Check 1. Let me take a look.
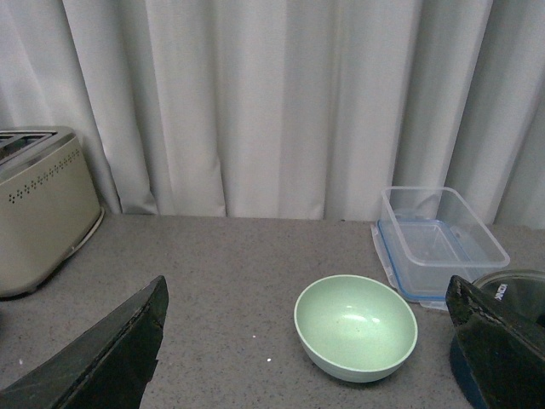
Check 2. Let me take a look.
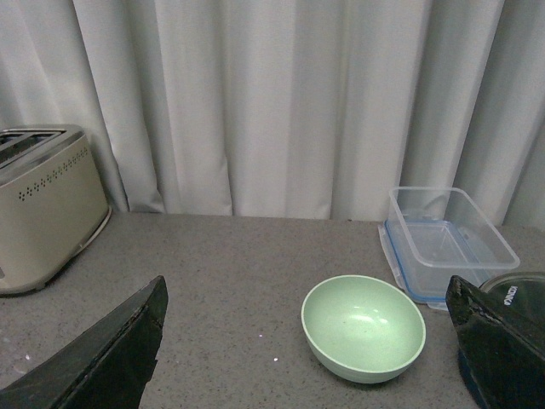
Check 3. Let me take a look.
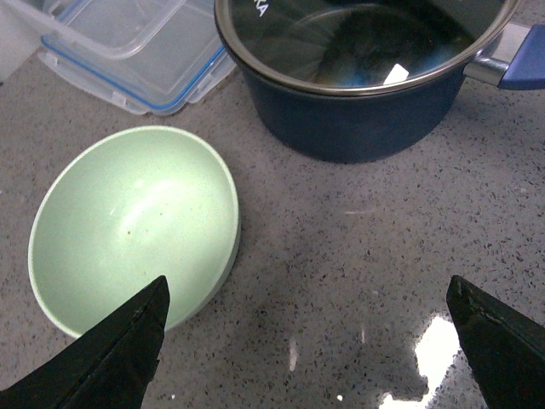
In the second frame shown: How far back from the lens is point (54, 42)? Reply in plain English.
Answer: The camera sees point (54, 42) at a depth of 532 mm.
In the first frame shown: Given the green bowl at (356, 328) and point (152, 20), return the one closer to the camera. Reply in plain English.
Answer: Out of the green bowl at (356, 328) and point (152, 20), closest to the camera is the green bowl at (356, 328).
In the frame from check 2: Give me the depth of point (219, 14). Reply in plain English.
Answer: The picture puts point (219, 14) at a depth of 508 mm.
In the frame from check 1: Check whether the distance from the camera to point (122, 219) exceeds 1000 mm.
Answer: No.
